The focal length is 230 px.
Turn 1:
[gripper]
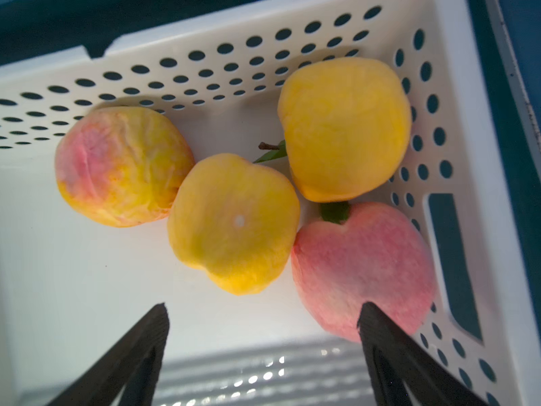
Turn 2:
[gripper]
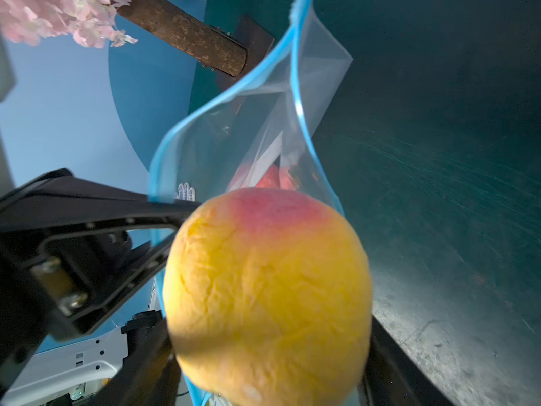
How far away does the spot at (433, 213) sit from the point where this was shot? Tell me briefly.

It's about 8.5 inches away.

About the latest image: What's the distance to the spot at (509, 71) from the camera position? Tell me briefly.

I'd estimate 7.2 inches.

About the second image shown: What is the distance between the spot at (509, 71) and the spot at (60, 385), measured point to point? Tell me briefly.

Somewhere around 24.1 inches.

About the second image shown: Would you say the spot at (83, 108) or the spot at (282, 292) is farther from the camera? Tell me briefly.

The spot at (83, 108) is more distant.

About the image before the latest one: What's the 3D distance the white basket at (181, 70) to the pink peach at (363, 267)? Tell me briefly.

Around 5.4 inches.

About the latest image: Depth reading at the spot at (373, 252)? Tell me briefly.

Estimated at 10.0 inches.

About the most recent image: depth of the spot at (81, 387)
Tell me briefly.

2.4 inches from the camera.

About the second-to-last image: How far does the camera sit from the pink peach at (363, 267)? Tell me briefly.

About 4.7 inches.

